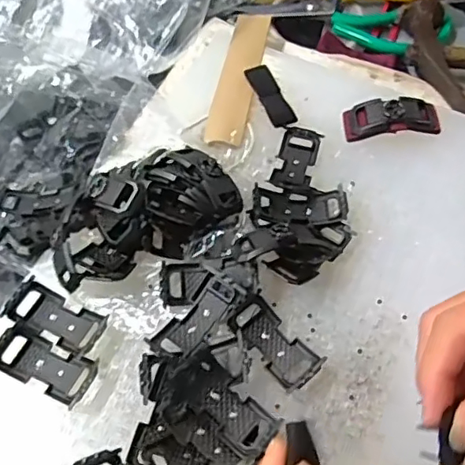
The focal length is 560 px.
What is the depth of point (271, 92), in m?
0.40
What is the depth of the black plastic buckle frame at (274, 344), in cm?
31.0
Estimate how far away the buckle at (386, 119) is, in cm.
38.4
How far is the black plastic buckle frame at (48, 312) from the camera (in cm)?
31.7
